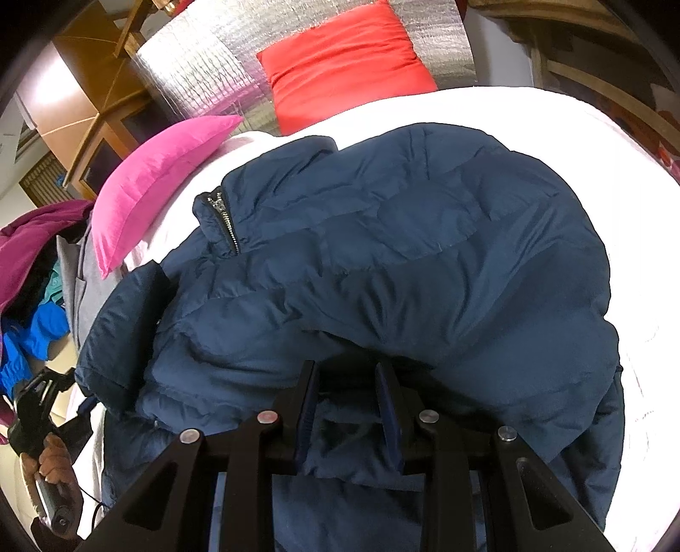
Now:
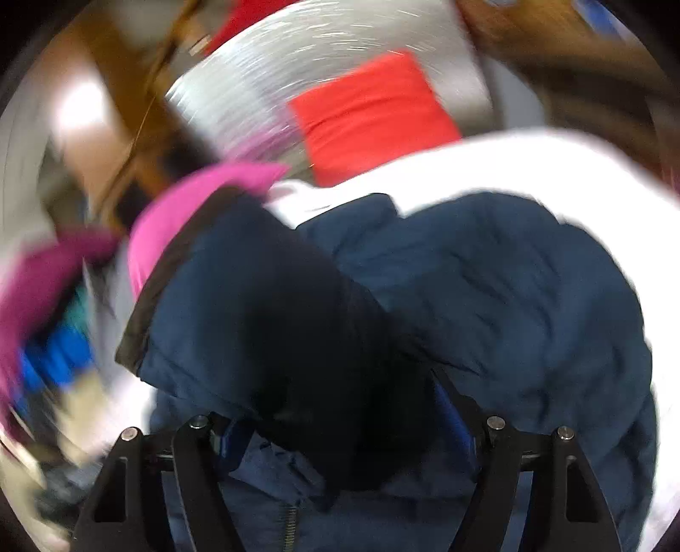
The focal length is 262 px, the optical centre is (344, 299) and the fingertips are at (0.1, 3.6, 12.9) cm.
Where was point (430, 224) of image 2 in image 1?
[355, 160]
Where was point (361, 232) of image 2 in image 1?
[286, 174]
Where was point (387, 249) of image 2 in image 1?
[308, 191]
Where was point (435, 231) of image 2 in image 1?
[360, 167]
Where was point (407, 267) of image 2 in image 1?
[322, 208]
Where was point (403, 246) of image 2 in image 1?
[324, 186]
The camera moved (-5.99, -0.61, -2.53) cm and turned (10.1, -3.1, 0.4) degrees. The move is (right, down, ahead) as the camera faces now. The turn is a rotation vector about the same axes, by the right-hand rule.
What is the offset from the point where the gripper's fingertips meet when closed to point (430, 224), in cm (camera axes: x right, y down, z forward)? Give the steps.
Same point in image 1: (355, 160)
Lens distortion: too large to triangulate
Depth by eye ~ 22.7 cm
Right of the camera ~ 8.0 cm
Down from the camera ~ -7.0 cm
From the fingertips = (right, down, depth) - fingertips = (8.0, -7.0, 22.7) - (0.1, 3.6, 12.9) = (7.9, -10.6, 9.8) cm
Between the fingers? no
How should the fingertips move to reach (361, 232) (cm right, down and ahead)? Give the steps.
Same point in image 1: (286, 174)
Lens distortion: too large to triangulate
Depth by eye ~ 25.9 cm
Right of the camera ~ 1.8 cm
Down from the camera ~ -6.8 cm
From the fingertips = (right, down, depth) - fingertips = (1.8, -6.8, 25.9) - (0.1, 3.6, 12.9) = (1.7, -10.4, 13.0) cm
Between the fingers? no
